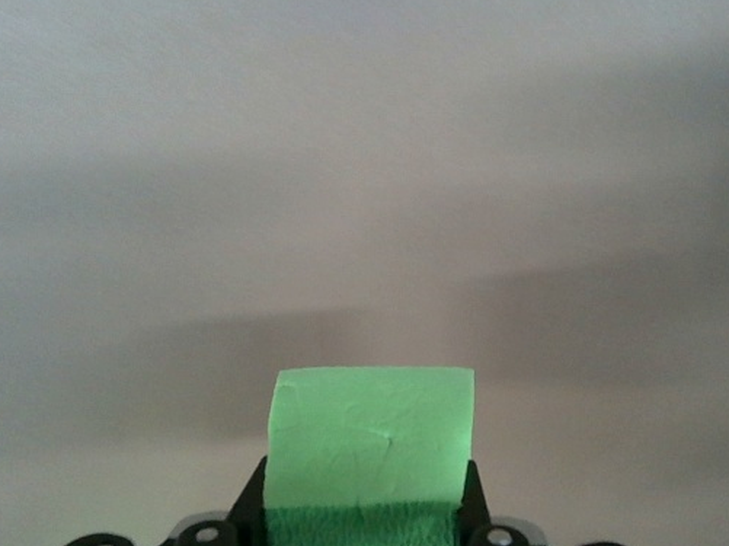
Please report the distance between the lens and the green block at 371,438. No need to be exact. 14 centimeters
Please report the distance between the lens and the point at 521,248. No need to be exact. 27 centimeters
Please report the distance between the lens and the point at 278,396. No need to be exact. 16 centimeters
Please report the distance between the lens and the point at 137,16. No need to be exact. 24 centimeters
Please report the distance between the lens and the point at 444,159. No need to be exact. 26 centimeters
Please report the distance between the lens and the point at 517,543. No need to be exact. 11 centimeters
